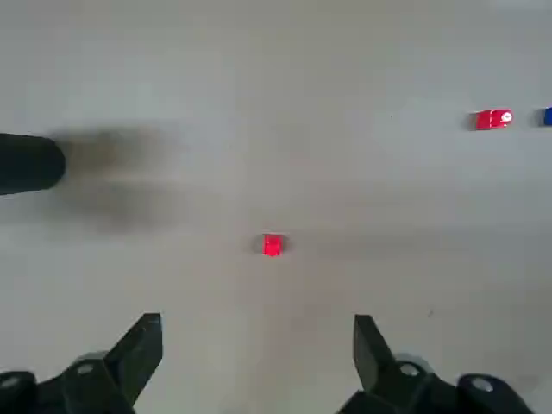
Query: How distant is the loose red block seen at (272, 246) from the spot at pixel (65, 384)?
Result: 50.5 cm
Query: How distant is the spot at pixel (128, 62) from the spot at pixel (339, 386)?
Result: 74.3 cm
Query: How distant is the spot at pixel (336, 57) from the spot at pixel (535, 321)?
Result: 65.8 cm
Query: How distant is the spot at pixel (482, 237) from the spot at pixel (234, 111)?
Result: 53.5 cm
